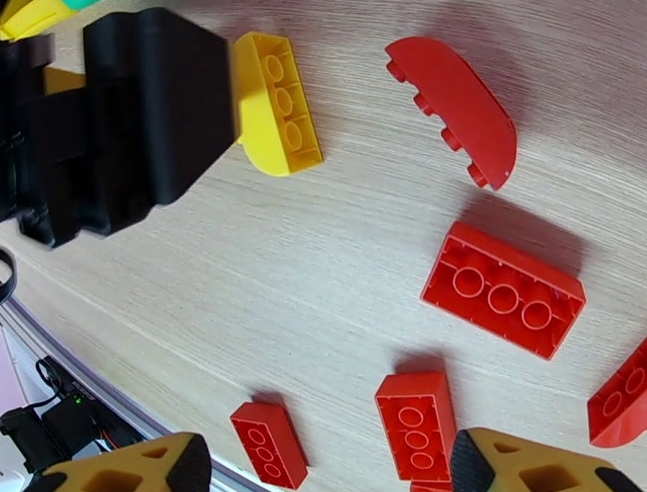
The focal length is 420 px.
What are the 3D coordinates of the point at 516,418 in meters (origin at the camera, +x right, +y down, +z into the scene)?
(0.101, 0.091, 0.190)

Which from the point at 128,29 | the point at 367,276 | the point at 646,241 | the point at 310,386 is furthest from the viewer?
the point at 310,386

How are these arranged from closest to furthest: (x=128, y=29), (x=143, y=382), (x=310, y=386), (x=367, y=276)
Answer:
(x=128, y=29)
(x=367, y=276)
(x=310, y=386)
(x=143, y=382)

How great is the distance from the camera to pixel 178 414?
0.328 m

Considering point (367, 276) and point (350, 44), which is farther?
point (367, 276)

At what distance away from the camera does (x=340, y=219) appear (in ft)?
0.658

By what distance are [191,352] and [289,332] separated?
0.311 ft

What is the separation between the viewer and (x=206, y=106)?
4.94 inches

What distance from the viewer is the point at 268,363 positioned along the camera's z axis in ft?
0.832

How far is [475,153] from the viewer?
13.4cm

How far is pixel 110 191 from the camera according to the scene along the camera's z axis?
0.106 m

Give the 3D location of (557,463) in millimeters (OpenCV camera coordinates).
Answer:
(47, 44, 65)

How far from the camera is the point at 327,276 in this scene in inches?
8.42

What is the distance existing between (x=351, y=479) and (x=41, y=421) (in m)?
0.360

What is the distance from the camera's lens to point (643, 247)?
0.455ft

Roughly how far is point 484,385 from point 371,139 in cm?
13.2

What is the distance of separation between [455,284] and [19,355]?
0.697 metres

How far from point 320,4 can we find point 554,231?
0.144 m

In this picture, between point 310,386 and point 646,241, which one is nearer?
point 646,241

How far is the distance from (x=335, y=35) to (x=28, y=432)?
46.2 centimetres

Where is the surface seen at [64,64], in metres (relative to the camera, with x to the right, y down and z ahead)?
(-0.210, -0.147, 0.264)

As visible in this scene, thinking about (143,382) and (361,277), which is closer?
(361,277)

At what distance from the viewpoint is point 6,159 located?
0.094 metres
